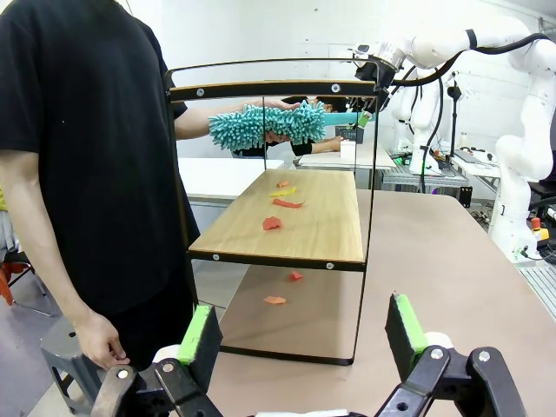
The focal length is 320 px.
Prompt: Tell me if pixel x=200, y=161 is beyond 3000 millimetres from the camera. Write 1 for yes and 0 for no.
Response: 0

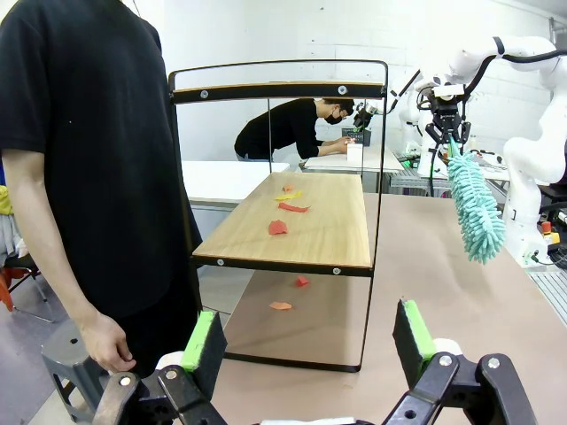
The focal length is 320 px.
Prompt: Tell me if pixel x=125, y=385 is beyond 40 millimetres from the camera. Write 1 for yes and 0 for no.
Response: 1

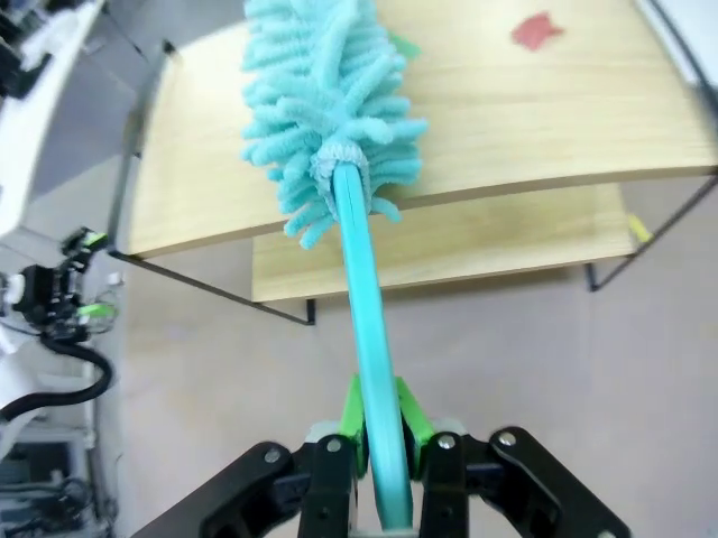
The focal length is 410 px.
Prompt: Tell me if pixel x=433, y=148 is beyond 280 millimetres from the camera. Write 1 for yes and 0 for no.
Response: 0

